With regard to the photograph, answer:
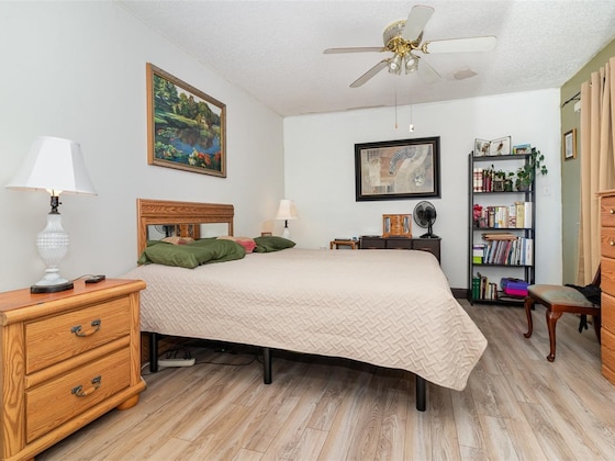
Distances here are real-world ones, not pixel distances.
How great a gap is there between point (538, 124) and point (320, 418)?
4134mm

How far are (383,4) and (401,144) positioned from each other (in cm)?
222

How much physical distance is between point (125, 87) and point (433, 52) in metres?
2.15

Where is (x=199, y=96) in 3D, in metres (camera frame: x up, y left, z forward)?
(1.25, 1.00, 2.98)

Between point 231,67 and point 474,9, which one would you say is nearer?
point 474,9

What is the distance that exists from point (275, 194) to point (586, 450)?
12.6 ft

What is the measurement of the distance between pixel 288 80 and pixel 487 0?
1908 mm

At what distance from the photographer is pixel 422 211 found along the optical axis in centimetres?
414

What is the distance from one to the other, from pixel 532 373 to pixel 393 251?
56.1 inches

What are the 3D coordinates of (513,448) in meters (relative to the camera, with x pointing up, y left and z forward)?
(-0.92, -0.87, 1.39)

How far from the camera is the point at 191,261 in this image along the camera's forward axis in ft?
6.92

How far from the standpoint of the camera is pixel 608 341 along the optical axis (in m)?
1.97

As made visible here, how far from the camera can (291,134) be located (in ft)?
15.8

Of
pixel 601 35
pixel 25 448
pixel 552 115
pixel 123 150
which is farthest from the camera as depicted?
pixel 552 115

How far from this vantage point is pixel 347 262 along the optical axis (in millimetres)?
2461

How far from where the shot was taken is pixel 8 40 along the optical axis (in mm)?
1581

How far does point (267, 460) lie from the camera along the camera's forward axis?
133cm

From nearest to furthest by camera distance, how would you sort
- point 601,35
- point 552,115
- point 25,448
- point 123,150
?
point 25,448 < point 123,150 < point 601,35 < point 552,115

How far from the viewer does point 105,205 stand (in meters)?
2.12

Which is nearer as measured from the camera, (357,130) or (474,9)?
(474,9)

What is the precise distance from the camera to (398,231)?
4.31 m

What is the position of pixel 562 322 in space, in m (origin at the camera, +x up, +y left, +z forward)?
(-0.87, -2.42, 3.12)
